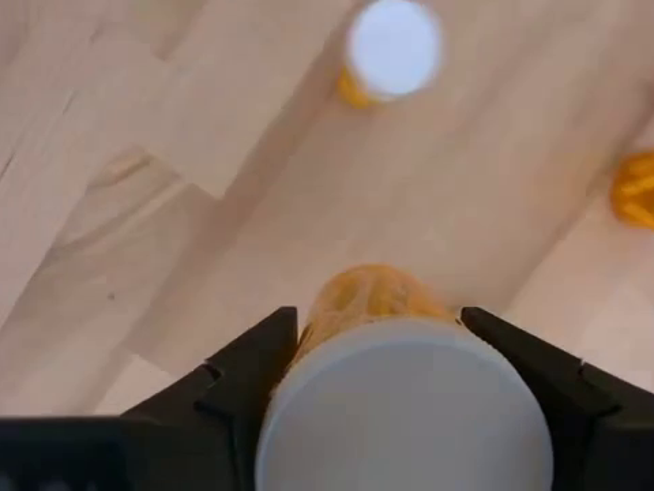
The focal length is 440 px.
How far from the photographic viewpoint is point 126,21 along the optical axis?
0.18m

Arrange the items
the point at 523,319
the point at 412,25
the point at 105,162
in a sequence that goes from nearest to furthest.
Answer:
1. the point at 412,25
2. the point at 105,162
3. the point at 523,319

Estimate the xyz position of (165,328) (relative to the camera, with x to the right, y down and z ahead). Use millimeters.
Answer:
(-73, 37, 201)

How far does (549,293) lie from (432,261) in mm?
63

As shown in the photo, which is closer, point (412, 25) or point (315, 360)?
point (315, 360)

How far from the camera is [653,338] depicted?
223 millimetres

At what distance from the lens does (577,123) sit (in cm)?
19.9

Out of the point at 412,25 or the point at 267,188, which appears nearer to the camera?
the point at 412,25

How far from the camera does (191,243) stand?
0.20m

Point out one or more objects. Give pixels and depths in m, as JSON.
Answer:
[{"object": "white cap", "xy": [402, 408], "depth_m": 0.063}]

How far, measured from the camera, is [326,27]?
0.603ft

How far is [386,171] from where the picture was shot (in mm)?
196

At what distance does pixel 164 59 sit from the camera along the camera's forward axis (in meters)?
0.18

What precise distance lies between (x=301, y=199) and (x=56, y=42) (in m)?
0.11

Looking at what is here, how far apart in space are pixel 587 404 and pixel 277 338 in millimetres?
53

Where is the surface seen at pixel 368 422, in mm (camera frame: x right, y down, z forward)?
(6, 26, 63)

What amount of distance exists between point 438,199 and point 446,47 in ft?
0.22

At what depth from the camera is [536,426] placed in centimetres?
6.4
